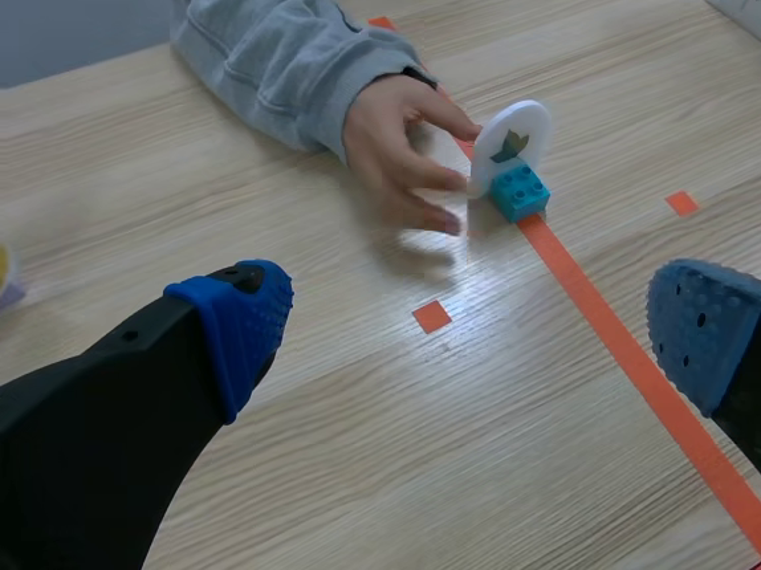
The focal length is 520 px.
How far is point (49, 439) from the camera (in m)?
0.063
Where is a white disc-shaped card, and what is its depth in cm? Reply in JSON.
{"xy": [513, 139], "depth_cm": 35.8}
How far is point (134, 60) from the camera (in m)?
0.501
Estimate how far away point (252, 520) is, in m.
0.287
